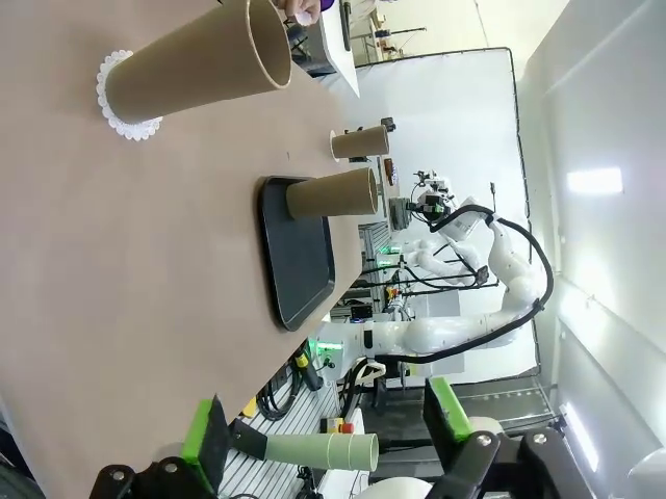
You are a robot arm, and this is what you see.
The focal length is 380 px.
Q: What's the depth of the point at <319, 55> in this frame in centimeters? Leave out the unit.
A: 128
Q: In this picture, how far from the camera is the point at <465, 224> in centimeters? Leave out the unit.
A: 115
Q: Which is the more distant of the point at <608, 194> and the point at <74, 424>?
A: point at <608, 194>
Q: How far off is the point at <608, 194> from the point at <372, 281> in centimeters? Leave out the unit.
A: 206
Q: Tell me the distance between the camera and the point at <24, 277>. Give it in centimeters. Leave out the unit.
A: 20
Q: What's the range from the camera to the point at <372, 281> in centimeters? Leave out the unit.
A: 271
Q: What is the distance between the camera and the point at <586, 349> in centimeters? Leave out the unit.
A: 304
Q: Measure the straight-line distance from the point at <319, 55> to the point at <74, 424>. Give it in centimeters. Leave out the unit.
A: 139
